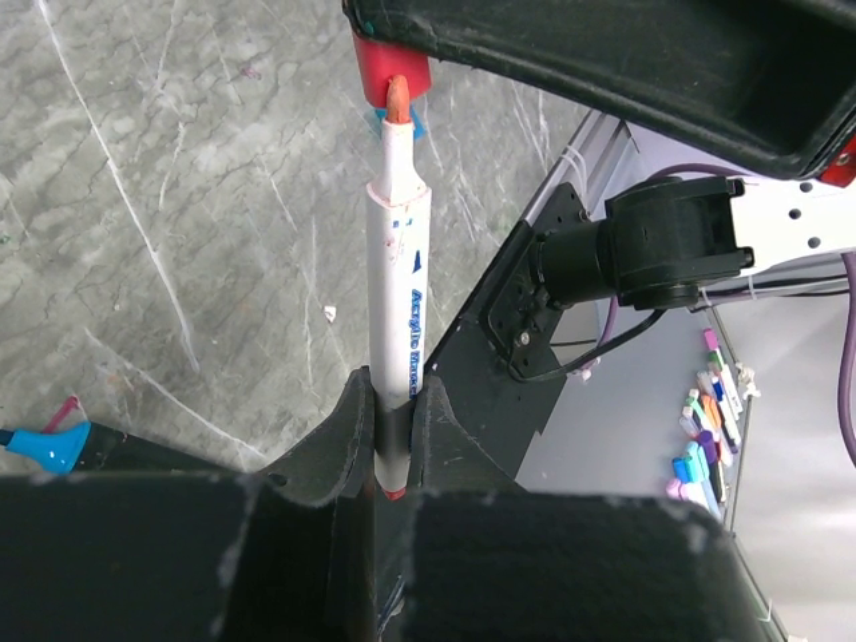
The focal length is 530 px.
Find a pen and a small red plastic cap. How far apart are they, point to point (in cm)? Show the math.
Pen: at (399, 194), depth ≈ 9.4 cm
Small red plastic cap: at (381, 60), depth ≈ 8.3 cm
Offset across the image ≈ 1.9 cm
Depth offset = 9.4 - 8.3 = 1.1 cm
Straight-line distance = √(offset across the image² + depth offset²) = √(1.9² + 1.1²) = 2.2 cm
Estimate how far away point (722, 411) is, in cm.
69.7
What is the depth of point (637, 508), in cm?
3.4
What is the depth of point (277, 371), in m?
0.272
